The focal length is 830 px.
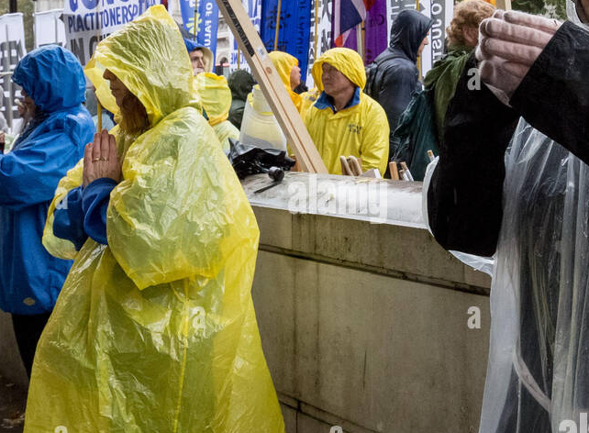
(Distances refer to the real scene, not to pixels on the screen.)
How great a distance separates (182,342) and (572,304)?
4.49 ft

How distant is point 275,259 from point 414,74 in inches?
115

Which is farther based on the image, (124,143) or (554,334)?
(124,143)

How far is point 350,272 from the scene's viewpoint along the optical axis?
108 inches

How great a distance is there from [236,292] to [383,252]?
1.55ft

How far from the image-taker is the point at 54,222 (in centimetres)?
271

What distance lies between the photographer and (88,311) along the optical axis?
2502 millimetres

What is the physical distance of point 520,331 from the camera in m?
1.39

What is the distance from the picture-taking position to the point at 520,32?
112 cm

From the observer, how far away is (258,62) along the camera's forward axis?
3.17 meters

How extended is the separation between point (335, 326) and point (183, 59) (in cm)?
102

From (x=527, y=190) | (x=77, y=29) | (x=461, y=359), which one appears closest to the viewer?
(x=527, y=190)

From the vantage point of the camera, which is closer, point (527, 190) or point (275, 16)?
point (527, 190)

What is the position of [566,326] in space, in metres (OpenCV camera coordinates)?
(0.42, 0.17, 1.27)

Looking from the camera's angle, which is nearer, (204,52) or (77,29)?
(77,29)

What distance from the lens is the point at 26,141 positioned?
12.8 ft

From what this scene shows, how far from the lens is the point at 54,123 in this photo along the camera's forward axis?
3928mm

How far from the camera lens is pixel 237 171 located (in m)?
3.74

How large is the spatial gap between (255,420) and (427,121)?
9.14ft

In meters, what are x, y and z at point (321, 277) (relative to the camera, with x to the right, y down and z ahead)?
(0.10, 0.21, 2.91)

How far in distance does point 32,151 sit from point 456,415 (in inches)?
94.4

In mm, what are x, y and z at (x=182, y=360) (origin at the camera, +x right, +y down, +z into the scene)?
(-318, 408, 2370)

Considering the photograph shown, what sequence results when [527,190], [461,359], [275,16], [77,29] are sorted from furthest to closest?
[275,16]
[77,29]
[461,359]
[527,190]
